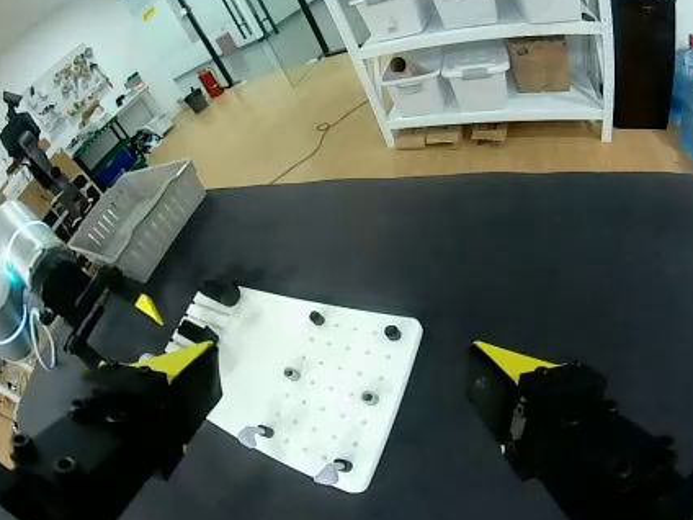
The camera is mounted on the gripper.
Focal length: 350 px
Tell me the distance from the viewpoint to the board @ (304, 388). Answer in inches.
11.7 inches
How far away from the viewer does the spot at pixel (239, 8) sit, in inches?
119.9 inches
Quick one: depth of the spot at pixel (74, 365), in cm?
46.5 centimeters
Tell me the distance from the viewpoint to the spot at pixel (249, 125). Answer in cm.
283.9 centimeters
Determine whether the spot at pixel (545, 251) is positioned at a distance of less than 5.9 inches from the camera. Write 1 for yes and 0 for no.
0
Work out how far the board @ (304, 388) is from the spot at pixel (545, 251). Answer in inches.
10.0 inches
